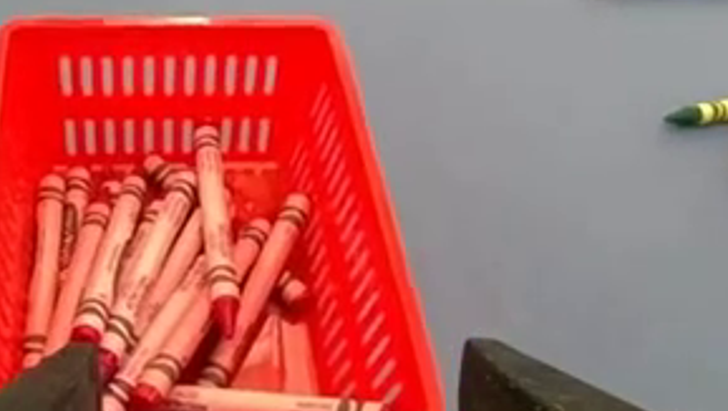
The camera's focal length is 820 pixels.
proximity winner the spot at (197, 228) vs the spot at (653, 157) - the spot at (197, 228)
the spot at (346, 210) depth value - 0.248 m
the spot at (608, 351) depth from viewpoint - 0.288 m
